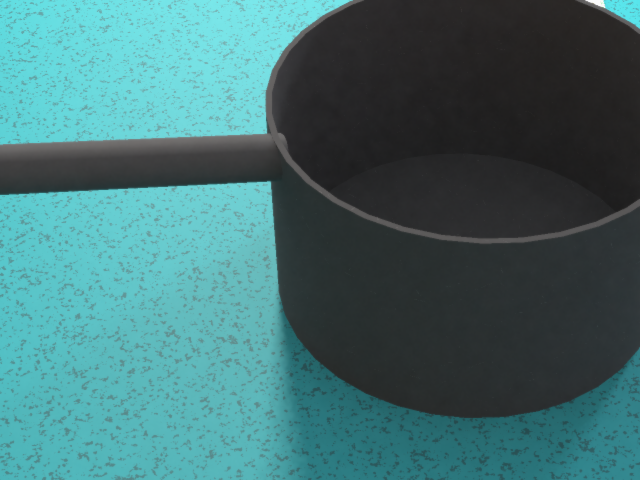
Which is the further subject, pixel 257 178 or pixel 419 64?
pixel 419 64

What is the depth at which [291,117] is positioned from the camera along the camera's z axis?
31.50 inches

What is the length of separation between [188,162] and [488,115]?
0.223 meters

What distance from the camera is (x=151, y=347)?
2.591 feet

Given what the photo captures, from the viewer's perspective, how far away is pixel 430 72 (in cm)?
85.3

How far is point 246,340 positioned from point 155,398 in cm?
5.7

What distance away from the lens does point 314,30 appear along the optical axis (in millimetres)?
792

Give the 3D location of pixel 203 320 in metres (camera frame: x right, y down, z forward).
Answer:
(-0.059, 0.040, 0.803)

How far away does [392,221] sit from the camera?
0.850 meters

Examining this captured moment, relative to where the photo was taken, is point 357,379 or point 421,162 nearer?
point 357,379

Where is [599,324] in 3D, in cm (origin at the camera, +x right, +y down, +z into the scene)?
(12.8, 3.9, 73.2)

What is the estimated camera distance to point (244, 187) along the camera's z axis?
0.878m

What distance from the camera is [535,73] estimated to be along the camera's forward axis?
0.845 meters

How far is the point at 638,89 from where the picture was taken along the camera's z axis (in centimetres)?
80.0

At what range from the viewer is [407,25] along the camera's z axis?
0.830 metres

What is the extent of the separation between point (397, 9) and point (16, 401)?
0.275 metres

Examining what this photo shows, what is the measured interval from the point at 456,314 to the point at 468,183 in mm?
179

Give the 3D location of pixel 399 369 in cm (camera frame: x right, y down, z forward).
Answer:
(3.7, 6.0, 74.1)

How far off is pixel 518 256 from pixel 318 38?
181mm

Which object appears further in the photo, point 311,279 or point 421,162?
point 421,162

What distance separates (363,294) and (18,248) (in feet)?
0.716
